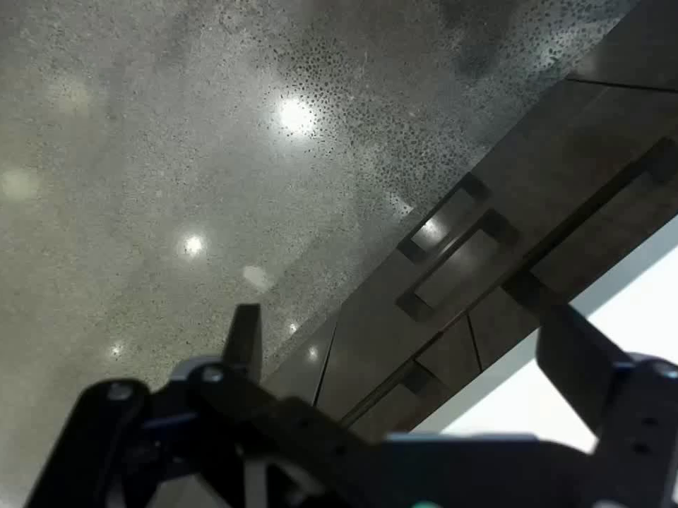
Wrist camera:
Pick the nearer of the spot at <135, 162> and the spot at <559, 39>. Going with the spot at <559, 39>.
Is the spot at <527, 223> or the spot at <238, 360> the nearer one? Should be the spot at <238, 360>.
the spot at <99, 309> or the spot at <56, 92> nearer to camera The spot at <56, 92>, it seems.
